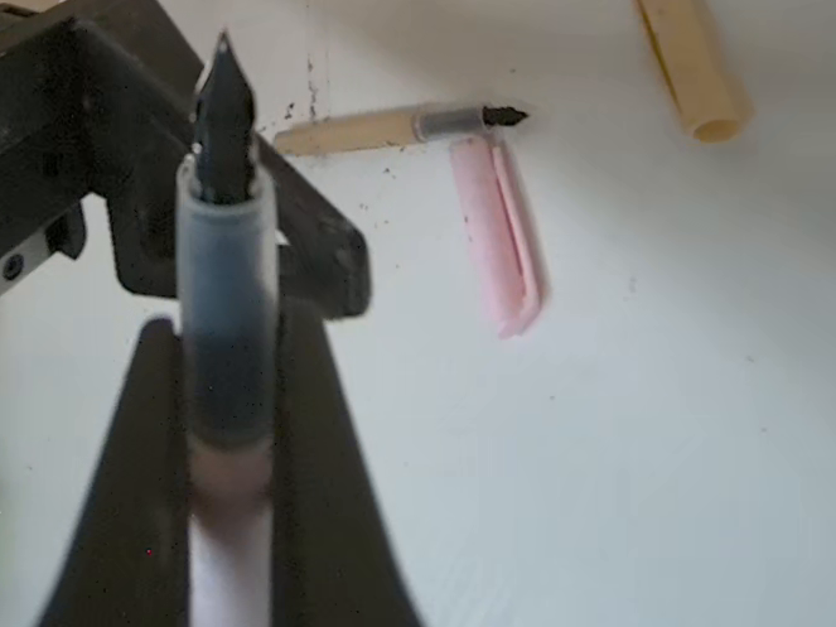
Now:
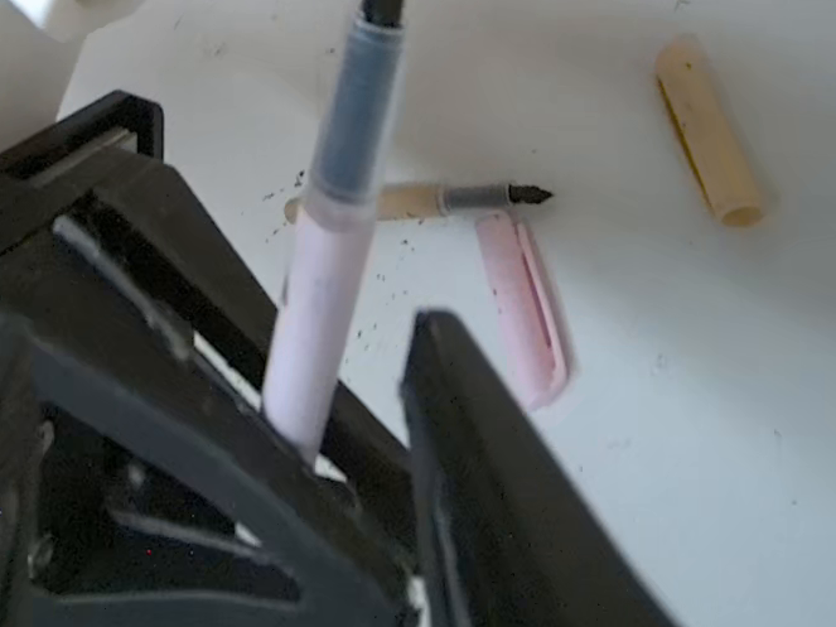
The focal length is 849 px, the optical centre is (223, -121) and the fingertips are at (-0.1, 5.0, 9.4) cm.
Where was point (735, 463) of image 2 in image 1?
[707, 392]
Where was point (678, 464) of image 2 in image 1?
[646, 394]
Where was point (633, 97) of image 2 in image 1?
[611, 8]
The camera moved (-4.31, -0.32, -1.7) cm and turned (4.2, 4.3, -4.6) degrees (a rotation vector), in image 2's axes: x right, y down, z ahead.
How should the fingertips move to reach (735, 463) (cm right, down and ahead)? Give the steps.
Match in image 1: (707, 392)
Lens distortion: small
Corrected for the turn = (707, 392) rotated by (-4.2, -4.3, 4.6) degrees = (602, 495)
Shift in x = 602 - 735 = -133 px
Pixels from centre = 602 - 223 = 379 px
Depth = (focal length × move right - pixels from centre × move ahead) / shift = (849 × (-4.31) - 379 × (-1.7)) / (-133) = (-3659.19 - (-644.3)) / (-133) = -3014.89 / (-133) = 22.7 cm
Right of the camera ≈ 13.7 cm
Down from the camera ≈ 14.7 cm
From the fingertips = (right, down, depth) - fingertips = (13.7, 14.7, 22.7) - (-0.1, 5.0, 9.4) = (13.8, 9.7, 13.3) cm
Between the fingers? no
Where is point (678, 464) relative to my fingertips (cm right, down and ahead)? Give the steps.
Match in image 1: (646, 394)
Lens distortion: small
Corrected for the turn = (646, 394) rotated by (-4.2, -4.3, 4.6) degrees = (543, 495)
Shift in x = 543 - 678 = -135 px
Pixels from centre = 543 - 223 = 320 px
Depth = (focal length × move right - pixels from centre × move ahead) / shift = (849 × (-4.31) - 320 × (-1.7)) / (-135) = (-3659.19 - (-544)) / (-135) = -3115.19 / (-135) = 23.1 cm
Right of the camera ≈ 12.4 cm
Down from the camera ≈ 14.9 cm
From the fingertips = (right, down, depth) - fingertips = (12.4, 14.9, 23.1) - (-0.1, 5.0, 9.4) = (12.5, 9.9, 13.7) cm
Between the fingers? no
